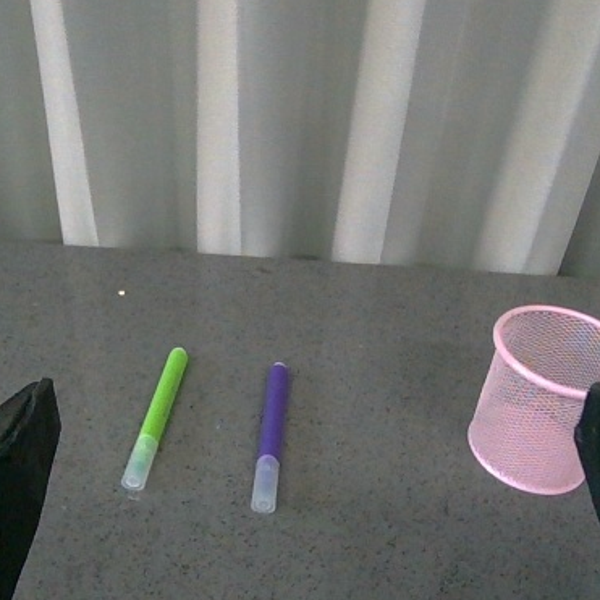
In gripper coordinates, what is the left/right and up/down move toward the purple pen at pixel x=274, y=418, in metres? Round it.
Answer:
Move 0.01 m right and 0.26 m down.
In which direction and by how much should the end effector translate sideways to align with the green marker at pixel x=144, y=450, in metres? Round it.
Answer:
Something like 0.08 m left.
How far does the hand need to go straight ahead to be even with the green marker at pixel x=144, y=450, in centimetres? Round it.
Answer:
About 24 cm.
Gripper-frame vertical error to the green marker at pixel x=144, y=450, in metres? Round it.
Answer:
Move 0.26 m down.
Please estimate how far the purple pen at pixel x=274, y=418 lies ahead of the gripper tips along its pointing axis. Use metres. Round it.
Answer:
Estimated 0.28 m.
